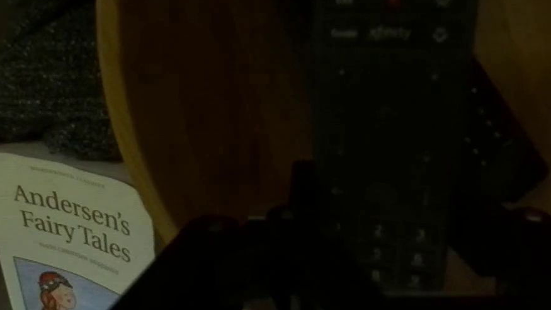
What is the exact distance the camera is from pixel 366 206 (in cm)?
14.9

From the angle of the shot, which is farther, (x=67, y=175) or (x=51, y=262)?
(x=51, y=262)

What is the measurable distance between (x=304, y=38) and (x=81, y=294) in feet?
0.653

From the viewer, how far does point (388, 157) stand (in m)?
0.140

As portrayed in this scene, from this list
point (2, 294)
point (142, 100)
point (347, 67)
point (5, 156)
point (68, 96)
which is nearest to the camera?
point (347, 67)

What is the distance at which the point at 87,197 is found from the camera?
0.250 m

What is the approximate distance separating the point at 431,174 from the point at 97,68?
166 mm

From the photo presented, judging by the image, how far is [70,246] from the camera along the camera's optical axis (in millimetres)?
271

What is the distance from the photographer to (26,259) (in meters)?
0.290

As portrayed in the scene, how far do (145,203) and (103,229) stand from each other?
9.9cm

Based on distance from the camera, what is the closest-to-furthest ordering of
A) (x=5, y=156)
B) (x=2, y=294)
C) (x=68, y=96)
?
(x=68, y=96) < (x=5, y=156) < (x=2, y=294)

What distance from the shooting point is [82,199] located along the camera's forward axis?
0.252m

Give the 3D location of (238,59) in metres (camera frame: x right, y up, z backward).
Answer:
(-0.018, 0.048, -0.229)

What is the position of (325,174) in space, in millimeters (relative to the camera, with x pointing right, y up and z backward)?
(16, -6, -147)

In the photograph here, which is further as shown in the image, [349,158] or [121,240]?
[121,240]

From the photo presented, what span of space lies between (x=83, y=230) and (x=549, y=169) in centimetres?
26.0

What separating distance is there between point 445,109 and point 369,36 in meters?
0.030

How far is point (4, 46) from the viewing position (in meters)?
0.246

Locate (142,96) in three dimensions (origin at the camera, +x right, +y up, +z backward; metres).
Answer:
(-0.047, 0.021, -0.164)

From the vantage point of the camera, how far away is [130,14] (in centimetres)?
15.1

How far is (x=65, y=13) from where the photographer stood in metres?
0.227

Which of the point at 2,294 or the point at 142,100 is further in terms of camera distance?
the point at 2,294

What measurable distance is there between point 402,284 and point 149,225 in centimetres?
13.3
